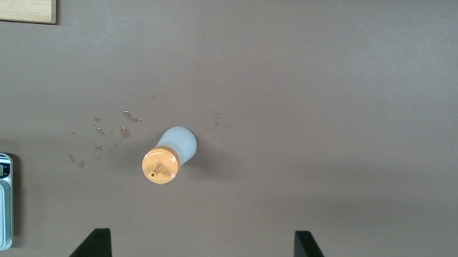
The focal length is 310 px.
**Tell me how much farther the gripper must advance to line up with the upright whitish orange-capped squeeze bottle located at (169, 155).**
286 mm

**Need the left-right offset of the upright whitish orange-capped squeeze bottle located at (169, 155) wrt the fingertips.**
68 mm to the left

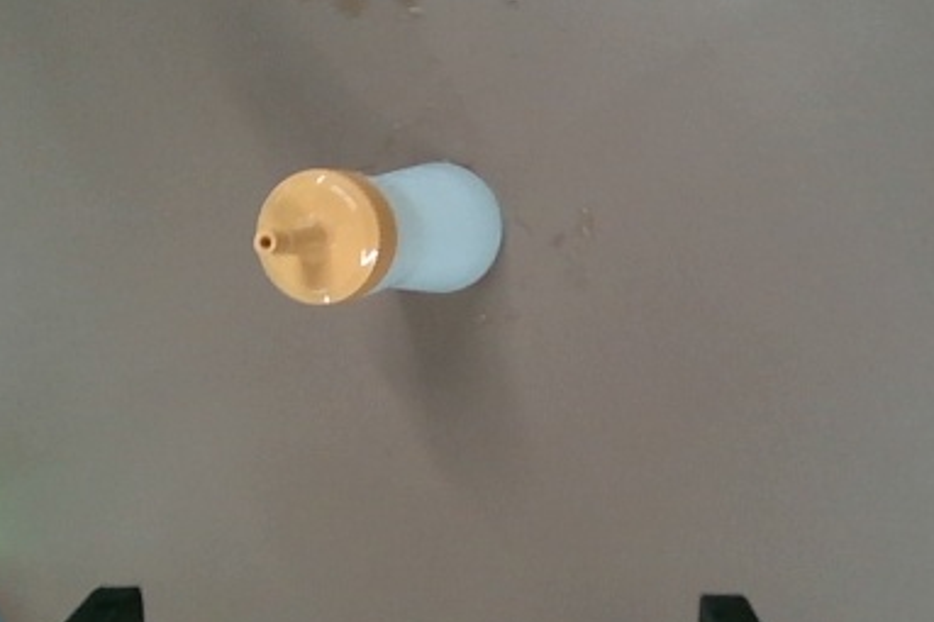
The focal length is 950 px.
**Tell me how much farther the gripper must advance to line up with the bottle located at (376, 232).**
203 mm

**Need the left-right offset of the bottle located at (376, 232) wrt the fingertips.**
31 mm to the left

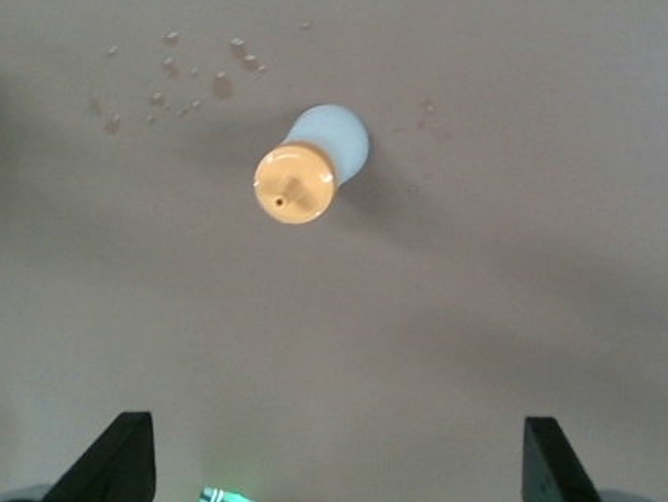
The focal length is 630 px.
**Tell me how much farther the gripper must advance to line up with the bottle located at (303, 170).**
252 mm

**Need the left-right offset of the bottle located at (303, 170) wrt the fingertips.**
39 mm to the left

